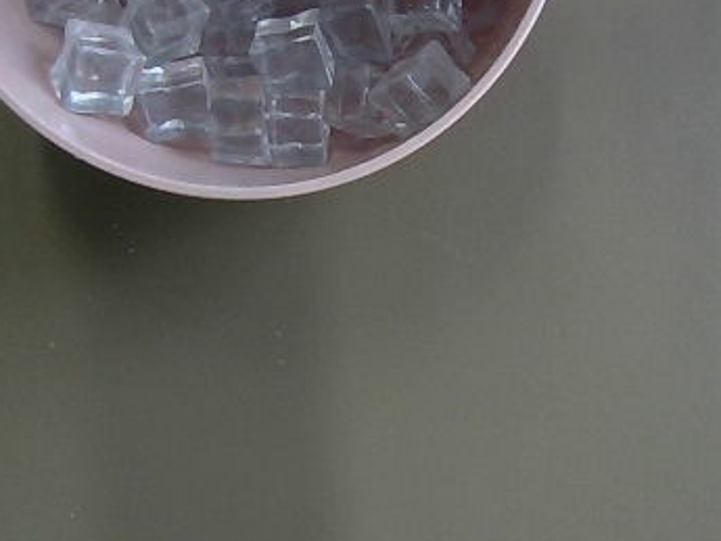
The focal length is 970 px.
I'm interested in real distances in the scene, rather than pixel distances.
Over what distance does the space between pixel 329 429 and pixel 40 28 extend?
181 millimetres

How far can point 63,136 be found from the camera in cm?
30.5

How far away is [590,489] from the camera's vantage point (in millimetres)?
382

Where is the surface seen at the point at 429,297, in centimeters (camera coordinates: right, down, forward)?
(2.8, 1.1, 38.9)

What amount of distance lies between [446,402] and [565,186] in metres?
0.099

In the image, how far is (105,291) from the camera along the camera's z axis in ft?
1.322

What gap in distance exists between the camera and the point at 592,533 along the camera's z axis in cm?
38.1

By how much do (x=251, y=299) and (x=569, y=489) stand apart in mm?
150

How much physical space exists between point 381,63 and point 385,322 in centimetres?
10.9

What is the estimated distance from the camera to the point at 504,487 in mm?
385

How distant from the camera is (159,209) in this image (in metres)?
0.401

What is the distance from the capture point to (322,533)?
39.3 centimetres

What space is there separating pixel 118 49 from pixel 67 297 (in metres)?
0.114

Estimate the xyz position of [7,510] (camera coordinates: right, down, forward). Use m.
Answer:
(-0.141, 0.097, 0.406)

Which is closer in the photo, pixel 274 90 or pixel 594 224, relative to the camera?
pixel 274 90

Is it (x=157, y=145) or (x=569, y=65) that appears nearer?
(x=157, y=145)

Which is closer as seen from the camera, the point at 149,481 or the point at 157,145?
the point at 157,145

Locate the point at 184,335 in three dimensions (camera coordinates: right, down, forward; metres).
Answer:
(-0.070, 0.026, 0.400)

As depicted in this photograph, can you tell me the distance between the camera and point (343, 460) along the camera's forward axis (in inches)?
15.45

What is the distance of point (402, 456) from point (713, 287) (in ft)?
0.471

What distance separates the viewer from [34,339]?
0.406 metres
